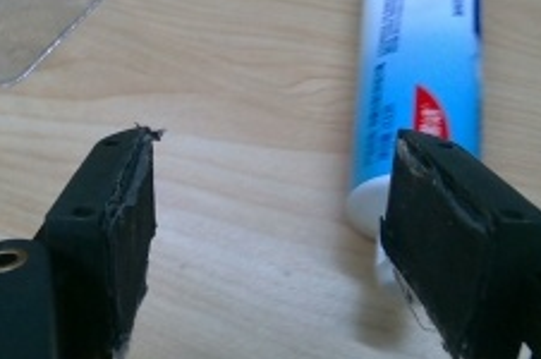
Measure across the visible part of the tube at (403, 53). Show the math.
Actual span ≈ 4.1 cm
Edge pixels: (360, 50), (480, 60)
Span in the image = sqrt((480 - 360)^2 + (60 - 50)^2) = 120 px
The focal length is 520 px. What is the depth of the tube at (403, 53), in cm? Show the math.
Depth = focal length * actual span / span in the image = 520 * 4.1 / 120 = 17.8 cm
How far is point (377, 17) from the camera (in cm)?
20.0
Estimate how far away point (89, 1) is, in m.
0.246
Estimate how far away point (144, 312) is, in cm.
15.9
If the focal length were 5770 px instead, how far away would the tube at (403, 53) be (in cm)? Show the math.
Depth = focal length * actual span / span in the image = 5770 * 4.1 / 120 = 197.1 cm
